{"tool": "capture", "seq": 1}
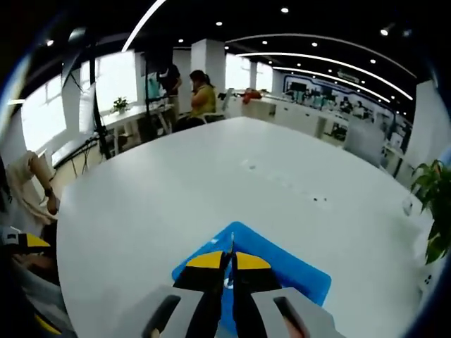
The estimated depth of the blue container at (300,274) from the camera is 0.154 meters.
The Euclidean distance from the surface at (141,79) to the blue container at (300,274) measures 4.960 meters.
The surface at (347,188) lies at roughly 0.357 meters from the camera.
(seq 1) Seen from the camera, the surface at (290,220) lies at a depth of 0.272 meters.
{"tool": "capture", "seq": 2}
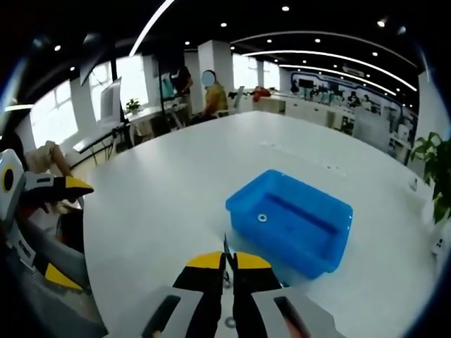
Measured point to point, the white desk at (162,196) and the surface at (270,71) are 6.607 meters apart.
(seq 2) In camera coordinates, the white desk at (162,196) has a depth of 0.294 meters.
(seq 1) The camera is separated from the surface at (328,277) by 0.124 meters.
